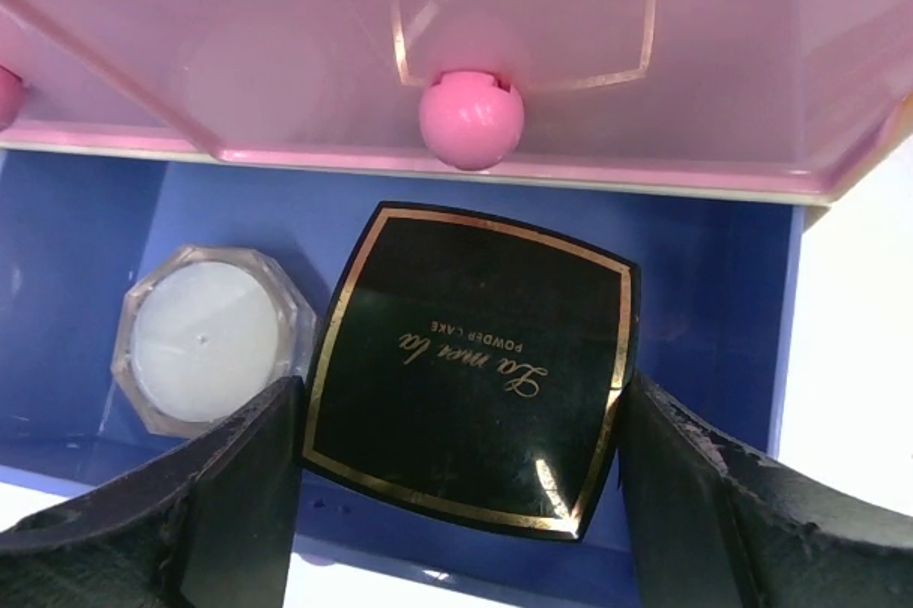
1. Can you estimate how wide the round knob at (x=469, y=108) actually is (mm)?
18
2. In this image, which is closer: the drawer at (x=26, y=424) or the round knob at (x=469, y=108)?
round knob
